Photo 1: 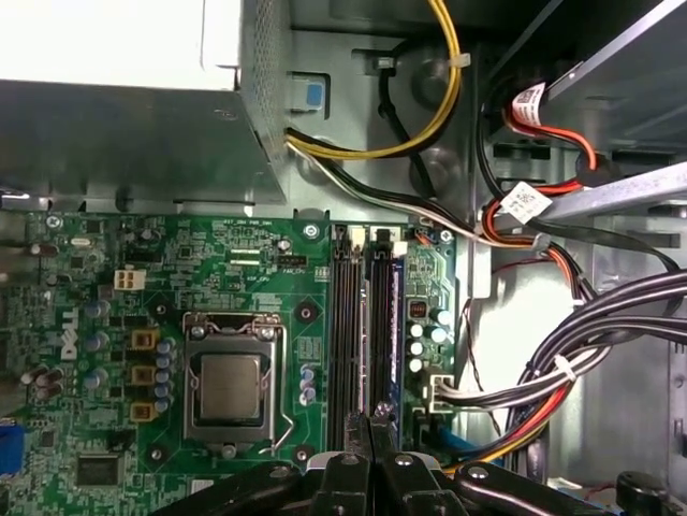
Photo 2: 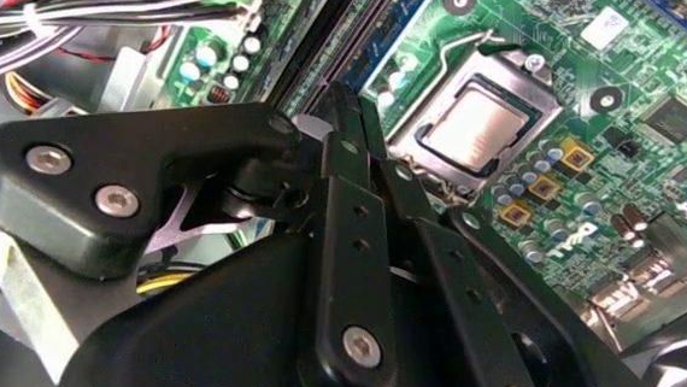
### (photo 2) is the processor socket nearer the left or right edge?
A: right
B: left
A

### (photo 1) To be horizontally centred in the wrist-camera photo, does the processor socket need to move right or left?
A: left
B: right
B

